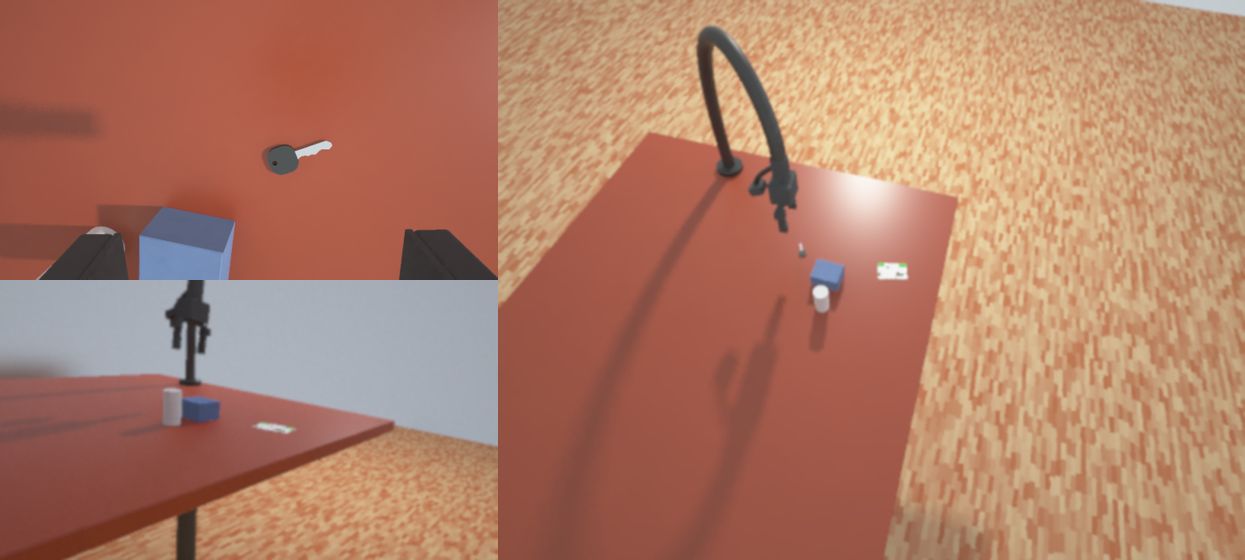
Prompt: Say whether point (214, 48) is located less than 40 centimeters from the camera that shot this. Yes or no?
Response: yes

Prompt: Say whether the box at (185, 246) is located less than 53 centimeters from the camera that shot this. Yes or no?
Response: yes

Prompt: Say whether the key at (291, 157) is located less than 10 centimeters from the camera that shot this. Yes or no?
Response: no

